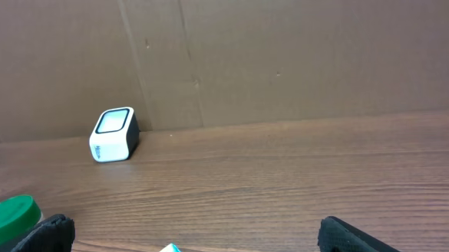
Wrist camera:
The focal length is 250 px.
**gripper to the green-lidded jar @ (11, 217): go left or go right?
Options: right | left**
left

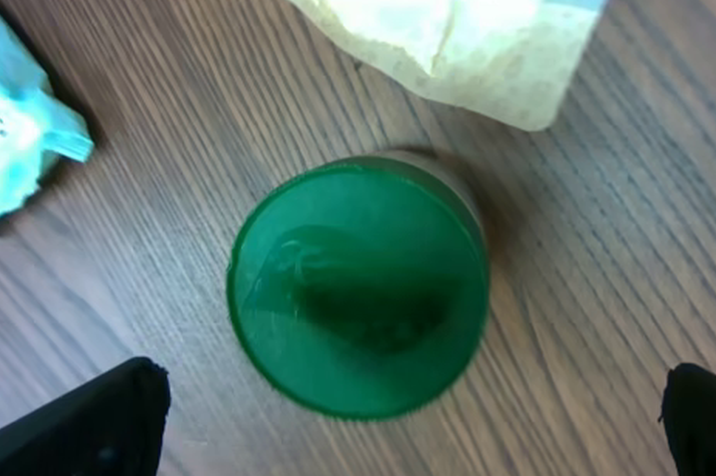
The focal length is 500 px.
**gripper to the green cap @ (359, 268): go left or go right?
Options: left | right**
left

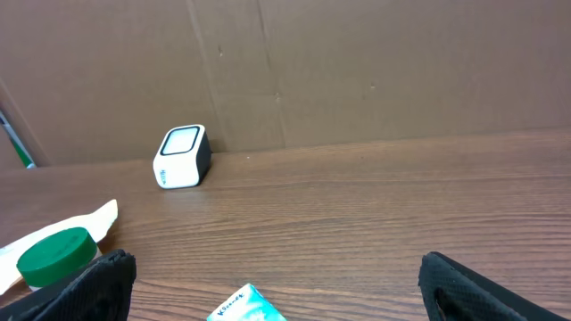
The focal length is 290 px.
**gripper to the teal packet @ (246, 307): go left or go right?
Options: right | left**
left

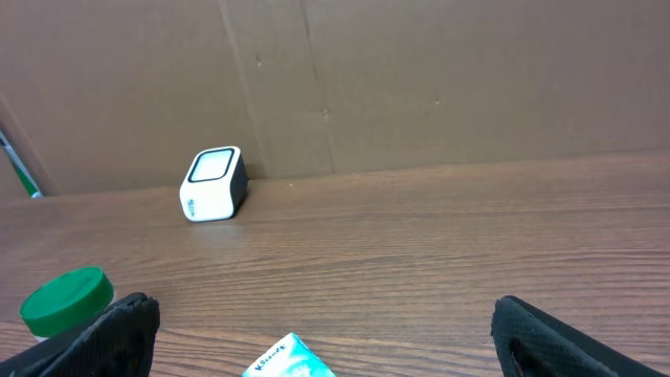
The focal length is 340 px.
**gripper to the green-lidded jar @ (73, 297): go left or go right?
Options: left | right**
left

